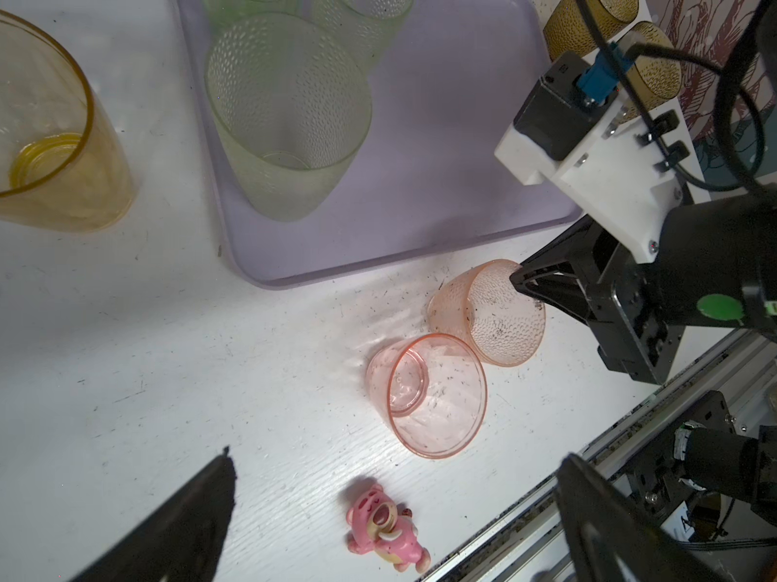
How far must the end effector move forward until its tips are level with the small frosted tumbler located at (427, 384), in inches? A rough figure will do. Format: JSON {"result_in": 6}
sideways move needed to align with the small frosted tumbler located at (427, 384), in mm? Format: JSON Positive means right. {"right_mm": 31}
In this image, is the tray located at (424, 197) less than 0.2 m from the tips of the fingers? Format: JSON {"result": false}
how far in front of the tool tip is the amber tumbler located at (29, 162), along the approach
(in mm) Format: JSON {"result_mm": 159}
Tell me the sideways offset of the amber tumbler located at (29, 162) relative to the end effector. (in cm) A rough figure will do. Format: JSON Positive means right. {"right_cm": -23}
